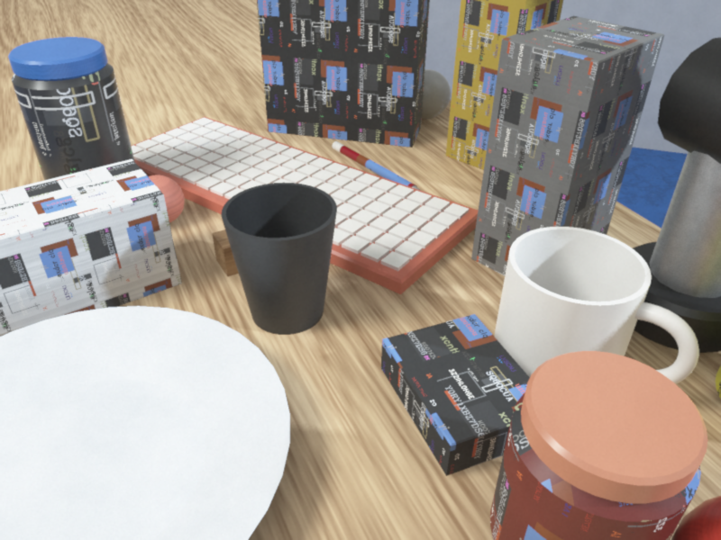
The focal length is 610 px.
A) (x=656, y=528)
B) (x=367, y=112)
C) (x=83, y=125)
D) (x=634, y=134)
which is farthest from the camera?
(x=367, y=112)

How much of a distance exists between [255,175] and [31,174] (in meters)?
0.234

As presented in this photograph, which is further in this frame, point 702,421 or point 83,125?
point 83,125

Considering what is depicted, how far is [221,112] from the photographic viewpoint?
2.466 feet

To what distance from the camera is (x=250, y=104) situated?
0.772 meters

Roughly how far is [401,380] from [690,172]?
0.219 metres

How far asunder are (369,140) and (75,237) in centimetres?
36.3

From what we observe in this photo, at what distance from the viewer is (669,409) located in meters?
0.246

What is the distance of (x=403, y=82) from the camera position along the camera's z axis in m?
0.632

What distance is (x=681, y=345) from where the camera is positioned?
0.334m

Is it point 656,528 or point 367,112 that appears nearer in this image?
point 656,528

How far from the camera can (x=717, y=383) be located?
1.229 ft

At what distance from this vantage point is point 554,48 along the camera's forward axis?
377 millimetres

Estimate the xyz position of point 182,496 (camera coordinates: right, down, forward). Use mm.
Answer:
(-92, 117, 314)

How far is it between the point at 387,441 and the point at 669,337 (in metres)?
0.206

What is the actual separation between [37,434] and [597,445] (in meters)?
0.297

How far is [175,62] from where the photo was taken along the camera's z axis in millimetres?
909

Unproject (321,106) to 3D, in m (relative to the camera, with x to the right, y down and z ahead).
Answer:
(-0.043, -0.179, 0.669)

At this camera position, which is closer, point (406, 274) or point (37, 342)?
point (37, 342)

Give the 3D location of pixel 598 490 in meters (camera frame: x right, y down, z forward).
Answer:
(0.088, 0.082, 0.226)

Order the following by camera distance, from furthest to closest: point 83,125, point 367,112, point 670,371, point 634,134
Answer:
point 367,112 → point 83,125 → point 634,134 → point 670,371

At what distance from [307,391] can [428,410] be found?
0.084m

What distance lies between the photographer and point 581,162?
1.313 ft
